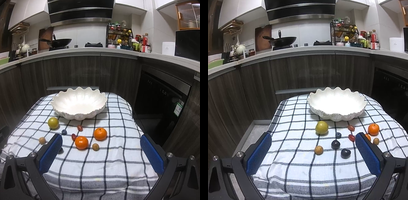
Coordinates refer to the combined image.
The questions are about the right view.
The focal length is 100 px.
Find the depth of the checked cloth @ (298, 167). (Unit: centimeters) 24.1 centimeters
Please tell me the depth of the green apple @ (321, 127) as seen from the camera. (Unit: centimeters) 33.9 centimeters
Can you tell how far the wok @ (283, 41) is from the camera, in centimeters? 88.5 centimeters
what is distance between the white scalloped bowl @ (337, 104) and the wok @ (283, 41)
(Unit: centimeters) 86.3 centimeters
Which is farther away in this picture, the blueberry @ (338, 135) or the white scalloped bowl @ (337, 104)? the white scalloped bowl
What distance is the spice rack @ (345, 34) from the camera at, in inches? 40.7 inches
